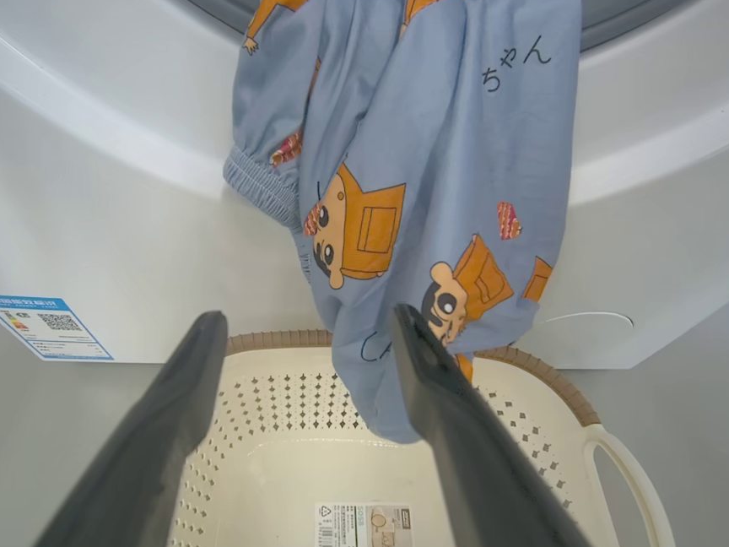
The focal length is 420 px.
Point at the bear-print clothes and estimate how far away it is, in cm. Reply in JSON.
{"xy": [422, 145], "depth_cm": 15.9}
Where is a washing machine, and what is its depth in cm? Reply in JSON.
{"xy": [34, 203], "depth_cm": 21.8}
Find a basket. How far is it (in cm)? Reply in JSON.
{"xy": [288, 407], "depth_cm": 34.7}
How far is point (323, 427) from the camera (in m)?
0.37
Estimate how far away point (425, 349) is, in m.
0.08
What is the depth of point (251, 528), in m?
0.33
